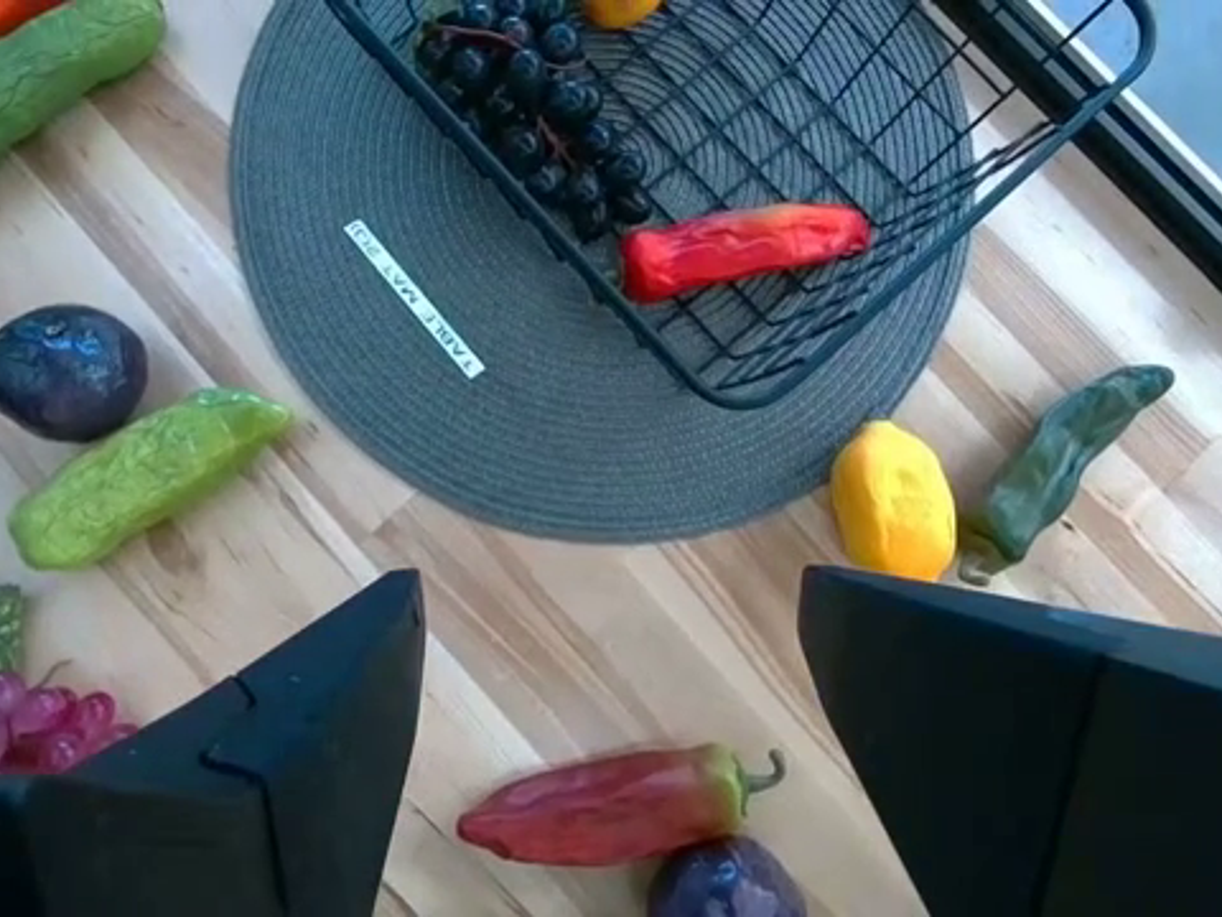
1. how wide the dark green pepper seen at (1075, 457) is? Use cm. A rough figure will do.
about 3 centimetres
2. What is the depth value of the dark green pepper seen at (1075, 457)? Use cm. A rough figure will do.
about 38 centimetres
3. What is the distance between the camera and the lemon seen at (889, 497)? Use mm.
about 354 millimetres
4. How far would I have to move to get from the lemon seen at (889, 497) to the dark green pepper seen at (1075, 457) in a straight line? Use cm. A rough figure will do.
about 10 centimetres
